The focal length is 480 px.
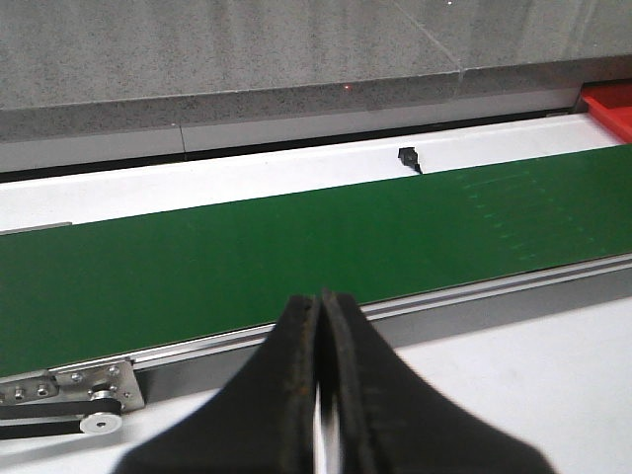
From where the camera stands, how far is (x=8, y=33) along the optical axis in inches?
27.56

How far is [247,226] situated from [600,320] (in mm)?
342

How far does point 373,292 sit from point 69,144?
0.425 meters

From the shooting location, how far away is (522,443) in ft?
0.198

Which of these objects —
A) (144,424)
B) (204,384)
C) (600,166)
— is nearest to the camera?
(144,424)

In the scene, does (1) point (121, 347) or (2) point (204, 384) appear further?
(2) point (204, 384)

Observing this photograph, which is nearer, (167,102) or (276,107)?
(167,102)

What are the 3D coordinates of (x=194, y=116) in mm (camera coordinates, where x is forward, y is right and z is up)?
(593, -150, 121)

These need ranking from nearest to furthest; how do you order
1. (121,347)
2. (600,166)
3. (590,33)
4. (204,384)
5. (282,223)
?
(121,347) → (204,384) → (282,223) → (600,166) → (590,33)

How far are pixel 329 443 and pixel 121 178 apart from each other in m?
0.570

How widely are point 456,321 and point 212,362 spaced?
0.224 m

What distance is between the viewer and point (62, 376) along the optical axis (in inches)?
13.31

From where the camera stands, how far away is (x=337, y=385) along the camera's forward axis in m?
0.087

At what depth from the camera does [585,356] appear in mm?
429

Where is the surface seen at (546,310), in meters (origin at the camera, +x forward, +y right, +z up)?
(0.467, 0.220, -0.091)

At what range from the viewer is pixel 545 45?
707mm

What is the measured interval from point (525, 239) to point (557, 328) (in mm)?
91

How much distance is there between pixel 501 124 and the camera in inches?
28.72

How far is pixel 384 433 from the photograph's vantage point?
0.063m

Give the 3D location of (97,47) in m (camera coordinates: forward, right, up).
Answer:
(0.665, -0.299, 0.228)

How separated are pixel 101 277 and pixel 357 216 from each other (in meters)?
0.229

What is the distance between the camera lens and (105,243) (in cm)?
42.6

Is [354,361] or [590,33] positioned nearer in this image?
[354,361]
